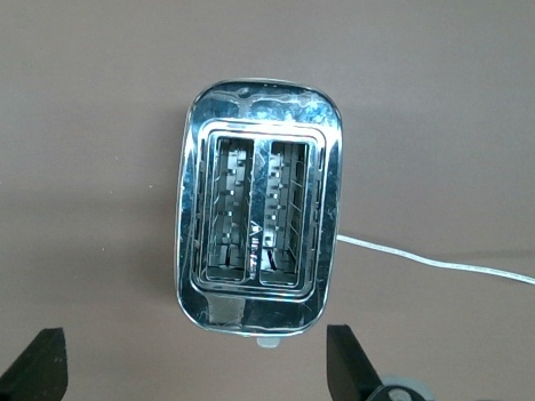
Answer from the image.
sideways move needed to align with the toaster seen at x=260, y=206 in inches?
right 1.8 in
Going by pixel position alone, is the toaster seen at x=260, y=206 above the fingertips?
yes
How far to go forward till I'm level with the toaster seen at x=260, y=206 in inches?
10.2 in
